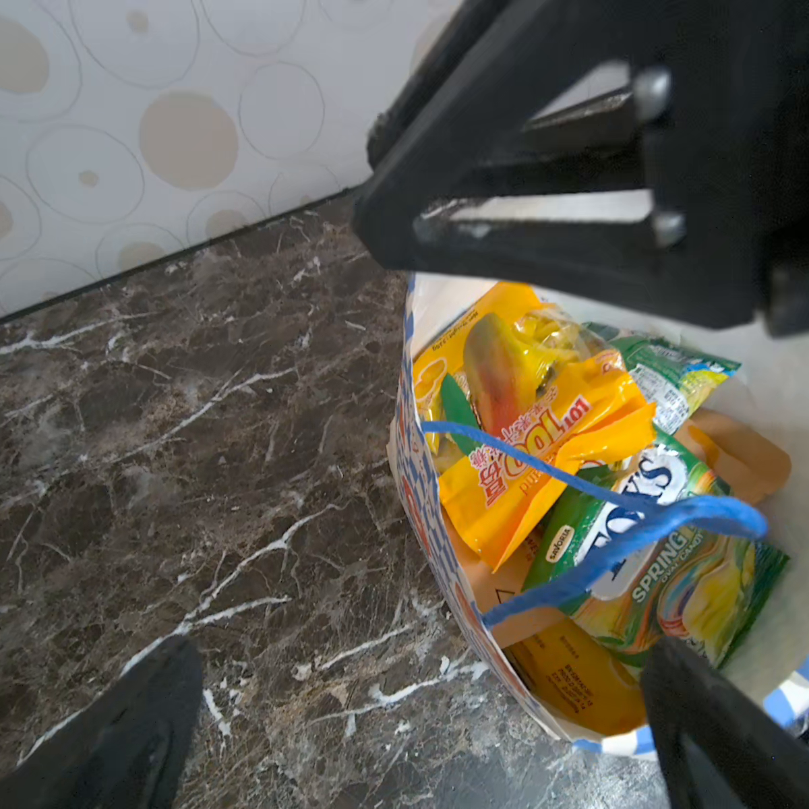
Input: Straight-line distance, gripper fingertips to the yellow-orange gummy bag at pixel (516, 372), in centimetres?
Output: 22.5
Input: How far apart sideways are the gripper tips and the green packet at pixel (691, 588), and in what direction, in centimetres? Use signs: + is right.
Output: 15.9
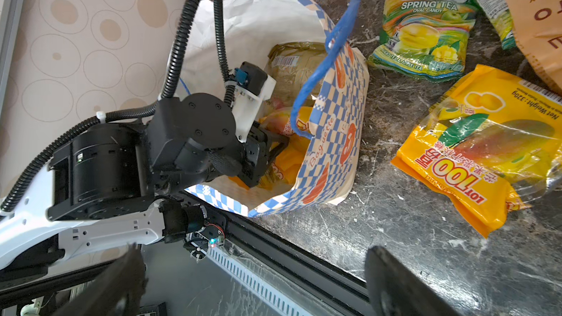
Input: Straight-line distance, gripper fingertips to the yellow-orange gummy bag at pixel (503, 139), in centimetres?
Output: 33.3
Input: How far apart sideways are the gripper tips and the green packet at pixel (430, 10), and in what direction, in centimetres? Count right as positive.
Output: 25.8
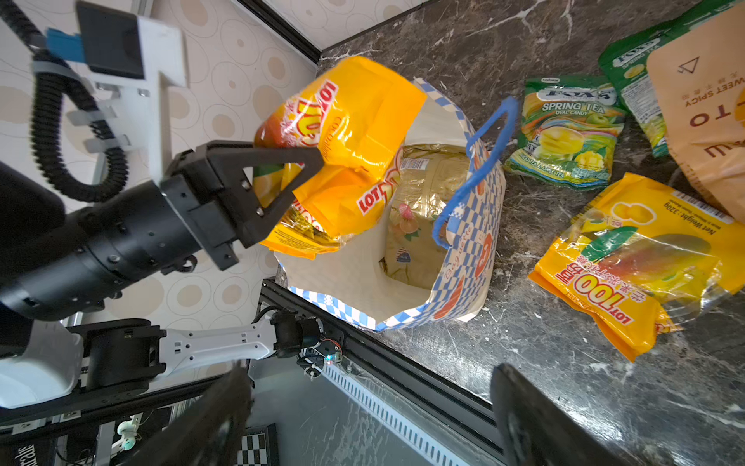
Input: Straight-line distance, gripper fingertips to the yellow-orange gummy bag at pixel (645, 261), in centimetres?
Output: 34.4
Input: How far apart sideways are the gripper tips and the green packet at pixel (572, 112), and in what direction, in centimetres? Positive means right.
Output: 27.4
